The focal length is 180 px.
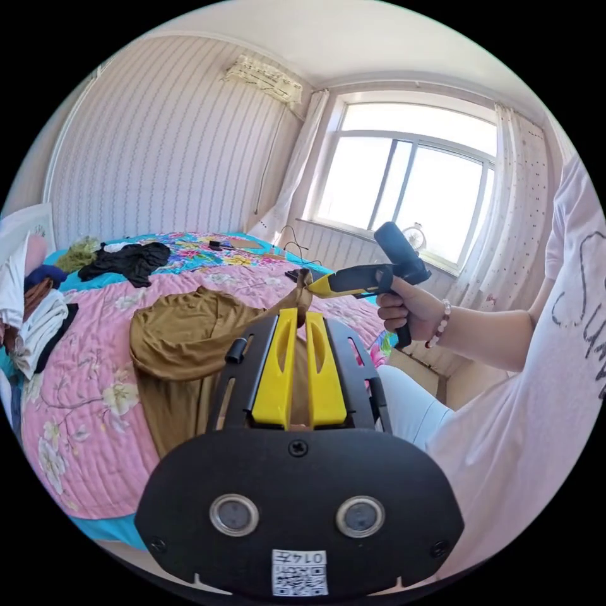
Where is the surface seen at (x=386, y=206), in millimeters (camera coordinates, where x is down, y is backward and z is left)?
(-1078, -1559, -846)

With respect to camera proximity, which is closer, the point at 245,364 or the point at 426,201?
the point at 245,364

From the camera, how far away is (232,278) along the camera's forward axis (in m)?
0.799

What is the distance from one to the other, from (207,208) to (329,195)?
1438 millimetres

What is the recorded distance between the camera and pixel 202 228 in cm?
163.7

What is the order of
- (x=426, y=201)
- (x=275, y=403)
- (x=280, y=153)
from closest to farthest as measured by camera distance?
(x=275, y=403) < (x=426, y=201) < (x=280, y=153)

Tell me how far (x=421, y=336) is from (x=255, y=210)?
2293 mm

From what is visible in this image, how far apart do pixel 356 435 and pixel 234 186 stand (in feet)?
7.417

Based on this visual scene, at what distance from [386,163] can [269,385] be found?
7.440 ft

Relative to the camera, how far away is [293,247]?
2203mm

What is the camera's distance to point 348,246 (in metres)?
1.780

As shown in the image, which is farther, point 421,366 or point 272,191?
point 272,191

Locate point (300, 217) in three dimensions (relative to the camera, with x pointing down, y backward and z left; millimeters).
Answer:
(-1151, -2051, 58)

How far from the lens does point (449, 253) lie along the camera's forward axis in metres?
1.306

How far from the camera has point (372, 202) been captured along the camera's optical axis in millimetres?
1647

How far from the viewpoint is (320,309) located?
75.6cm

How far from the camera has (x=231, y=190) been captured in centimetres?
162.2

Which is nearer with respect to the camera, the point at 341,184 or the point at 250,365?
the point at 250,365

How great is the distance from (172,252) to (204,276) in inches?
19.67

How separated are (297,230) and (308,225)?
18.3 cm

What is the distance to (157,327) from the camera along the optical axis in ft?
1.347

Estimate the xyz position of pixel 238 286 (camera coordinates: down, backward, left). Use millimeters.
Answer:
(-104, -750, 296)

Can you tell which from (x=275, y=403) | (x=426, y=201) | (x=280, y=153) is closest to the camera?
(x=275, y=403)
